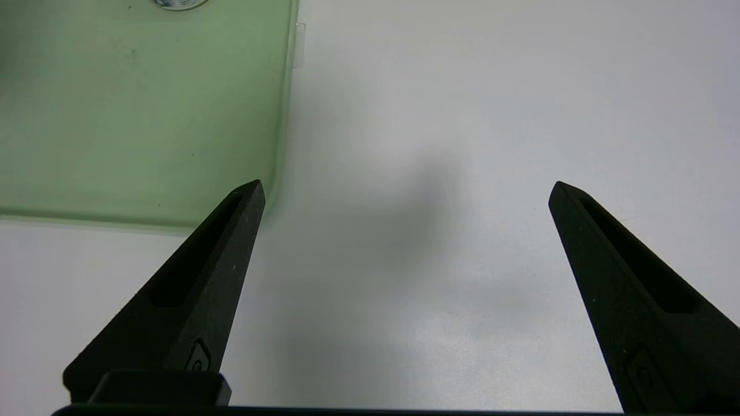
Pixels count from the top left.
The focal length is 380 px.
the depth at the surface at (82,70) in mm? Just the number.
245
camera to the surface at (38,331) distance pls
Answer in mm. Just the number.
223
Camera-to-tabletop located at (491,115) range in mm? Just the number.
240
what depth is the surface at (378,189) at
Answer in mm. Just the number.
233
Give me the range from the camera to the surface at (443,133). Answer in mm. Just the number.
238
dist the tabletop located at (491,115) to the surface at (38,331) in mm? Just the number.
306
What is the depth value of the surface at (446,367) in mm? Just the number.
217
